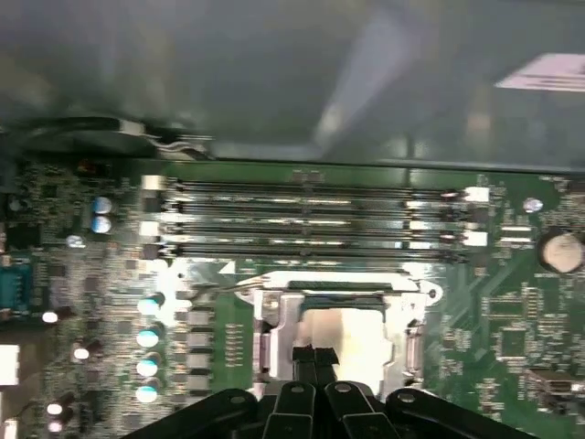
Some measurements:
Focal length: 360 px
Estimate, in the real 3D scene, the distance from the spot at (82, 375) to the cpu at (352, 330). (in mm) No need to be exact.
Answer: 134 mm
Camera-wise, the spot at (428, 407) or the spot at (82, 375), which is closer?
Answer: the spot at (428, 407)
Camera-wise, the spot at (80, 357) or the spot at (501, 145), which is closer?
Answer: the spot at (501, 145)
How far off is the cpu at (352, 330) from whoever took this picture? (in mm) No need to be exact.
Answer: 176 mm
